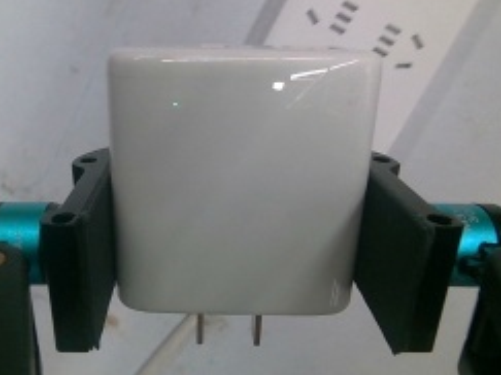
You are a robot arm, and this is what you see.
**Question:** From this photo, how wide is the white plug adapter? Measure in centimeters. Number only.
**Answer:** 5.0

